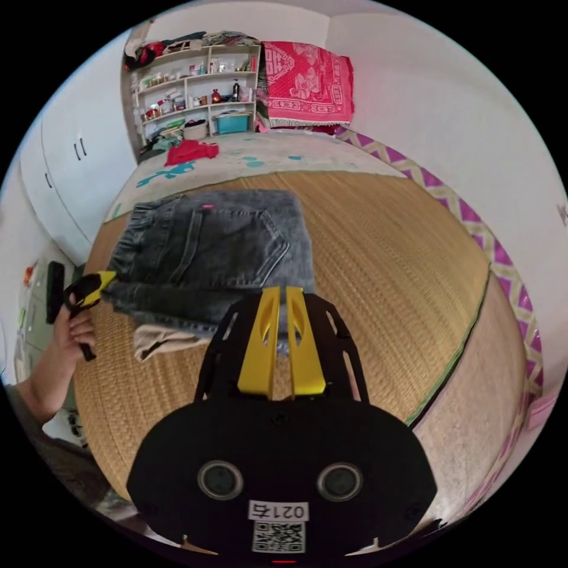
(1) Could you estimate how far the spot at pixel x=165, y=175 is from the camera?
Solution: Depth: 93.3 cm.
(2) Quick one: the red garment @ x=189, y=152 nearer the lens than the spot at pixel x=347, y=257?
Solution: No
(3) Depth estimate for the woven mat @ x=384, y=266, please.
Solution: Somewhere near 61.4 cm.
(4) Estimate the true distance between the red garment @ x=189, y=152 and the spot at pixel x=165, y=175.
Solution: Best guess: 39.7 cm.
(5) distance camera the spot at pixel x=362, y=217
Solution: 78.4 cm or so.
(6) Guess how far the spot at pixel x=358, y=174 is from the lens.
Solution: Roughly 117.7 cm.
